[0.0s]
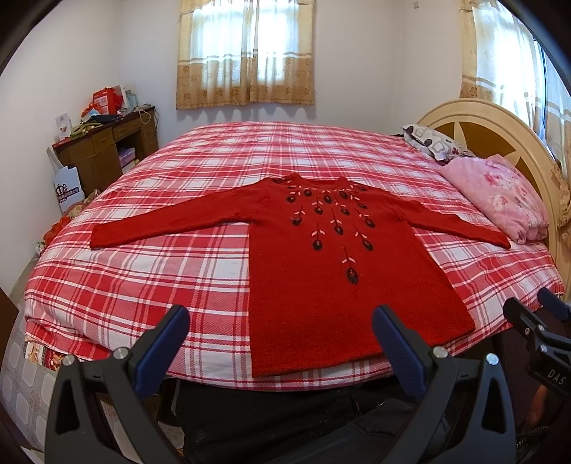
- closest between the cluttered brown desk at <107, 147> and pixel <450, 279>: pixel <450, 279>
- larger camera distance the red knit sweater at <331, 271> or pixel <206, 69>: pixel <206, 69>
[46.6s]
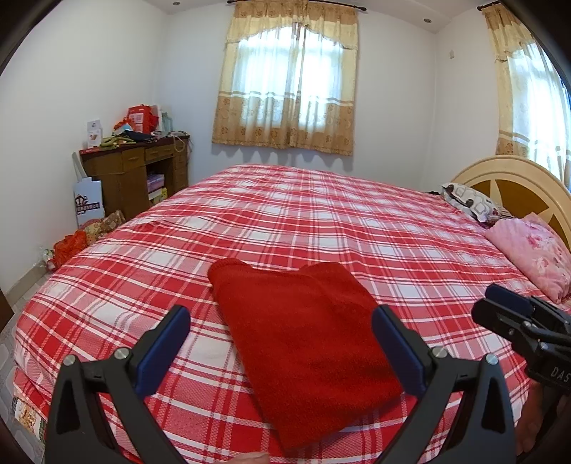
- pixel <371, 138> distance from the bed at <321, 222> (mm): 1765
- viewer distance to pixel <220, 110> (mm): 1805
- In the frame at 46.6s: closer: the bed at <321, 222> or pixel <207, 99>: bed at <321, 222>
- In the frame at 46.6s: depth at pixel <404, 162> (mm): 1866
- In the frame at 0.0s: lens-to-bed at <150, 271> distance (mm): 309
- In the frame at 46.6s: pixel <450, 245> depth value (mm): 519
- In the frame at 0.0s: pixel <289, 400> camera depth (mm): 213
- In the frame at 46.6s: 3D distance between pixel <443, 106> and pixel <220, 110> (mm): 2308
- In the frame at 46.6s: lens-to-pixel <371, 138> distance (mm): 1817
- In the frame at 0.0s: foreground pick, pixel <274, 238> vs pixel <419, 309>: pixel <419, 309>
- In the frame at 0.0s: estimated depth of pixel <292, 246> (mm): 365
